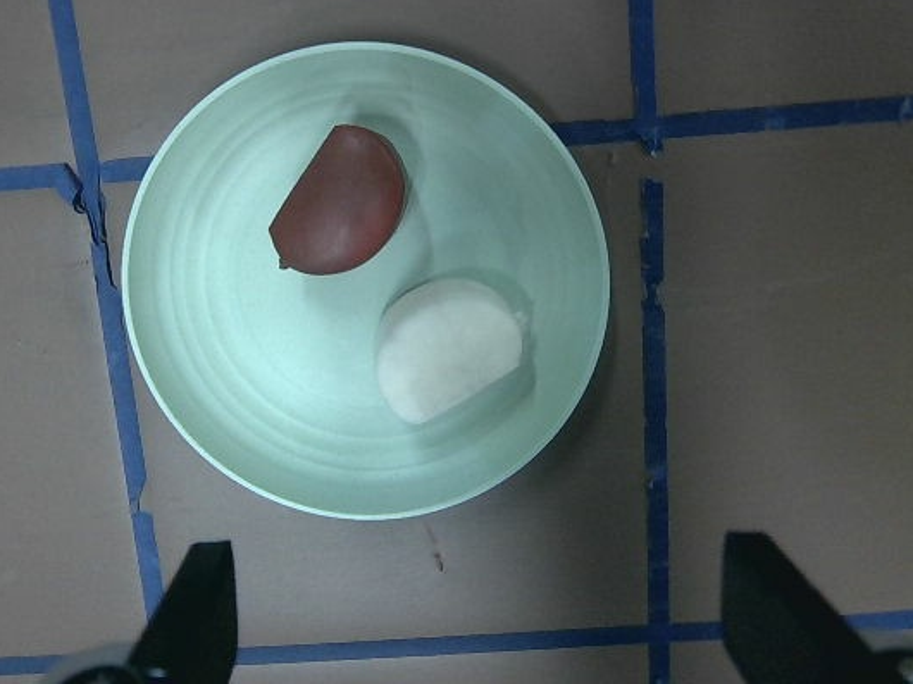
The approach depth from the fingertips to the green plate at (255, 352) is about 195mm.
Measured against the claw, the green plate lies left.
